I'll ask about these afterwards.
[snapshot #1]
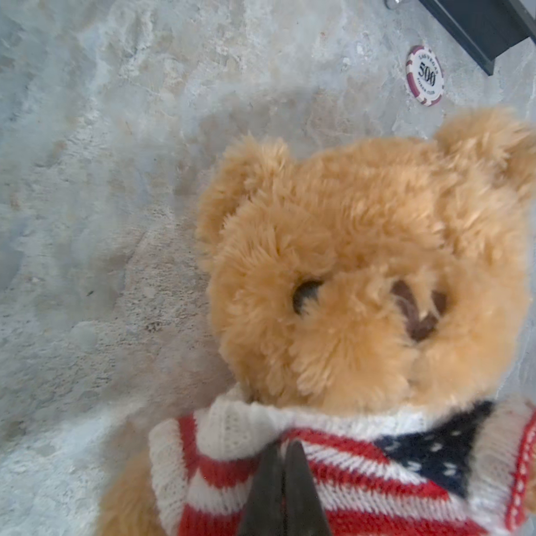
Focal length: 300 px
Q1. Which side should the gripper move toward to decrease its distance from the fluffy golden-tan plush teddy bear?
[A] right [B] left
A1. A

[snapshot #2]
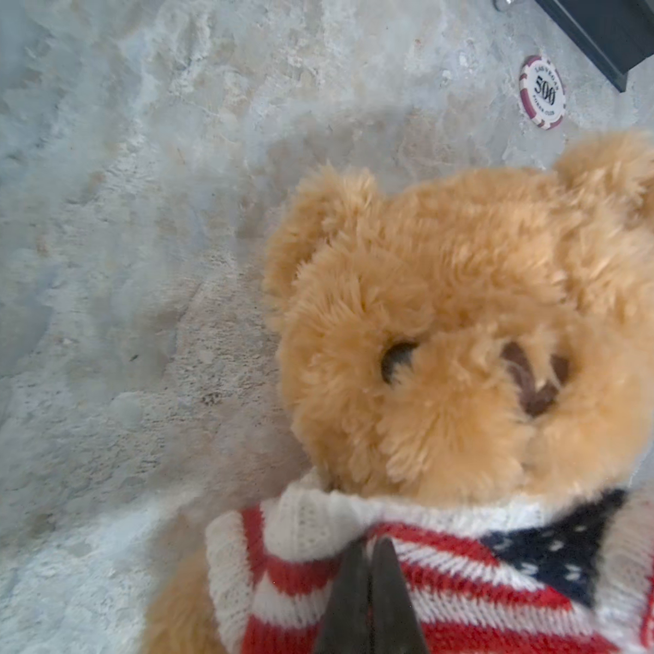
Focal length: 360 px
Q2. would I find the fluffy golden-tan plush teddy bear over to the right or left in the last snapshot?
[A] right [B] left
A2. A

